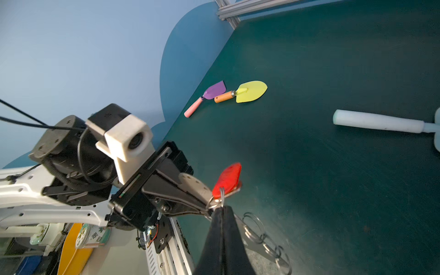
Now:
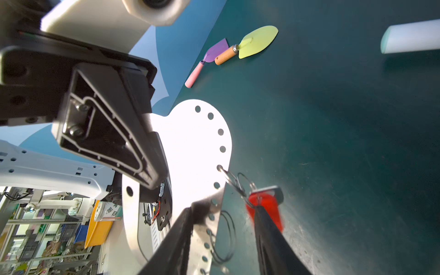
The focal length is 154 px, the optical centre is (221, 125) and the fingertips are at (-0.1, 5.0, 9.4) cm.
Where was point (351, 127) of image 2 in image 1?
[317, 168]
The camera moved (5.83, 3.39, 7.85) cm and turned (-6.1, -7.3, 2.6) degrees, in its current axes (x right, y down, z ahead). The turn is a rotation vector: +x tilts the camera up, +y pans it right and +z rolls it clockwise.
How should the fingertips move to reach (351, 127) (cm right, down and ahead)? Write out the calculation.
In image 1: (317, 168)
Lens distortion: small, but non-square pixels can throw off triangulation
Estimated depth ≈ 18.6 cm
Right of the camera = (x - centre x) · depth / focal length = (351 - 221) · 18.6 / 154 = 15.7 cm
Down from the camera = (y - centre y) · depth / focal length = (127 - 125) · 18.6 / 154 = 0.2 cm
From the fingertips = (right, down, depth) - fingertips = (15.7, 0.2, 18.6) - (-0.1, 5.0, 9.4) = (15.8, -4.8, 9.2) cm
If I closed now, would that point be between the fingertips? no
